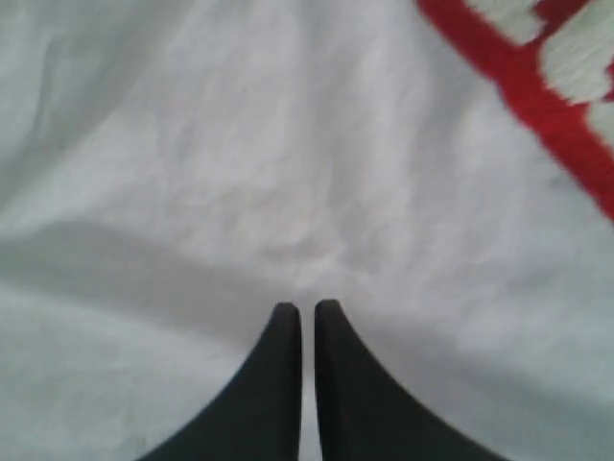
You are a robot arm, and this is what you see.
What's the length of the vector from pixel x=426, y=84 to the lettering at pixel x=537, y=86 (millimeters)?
31 mm
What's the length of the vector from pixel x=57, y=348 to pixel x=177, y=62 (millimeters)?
117 mm
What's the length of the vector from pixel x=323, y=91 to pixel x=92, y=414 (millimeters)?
152 mm
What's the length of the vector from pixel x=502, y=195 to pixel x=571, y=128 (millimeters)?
27 mm
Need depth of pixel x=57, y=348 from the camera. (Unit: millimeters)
183 mm
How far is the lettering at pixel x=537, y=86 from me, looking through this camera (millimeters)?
137 mm
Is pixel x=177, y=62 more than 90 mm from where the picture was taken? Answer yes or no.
yes
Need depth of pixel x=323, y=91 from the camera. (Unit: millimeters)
150 mm
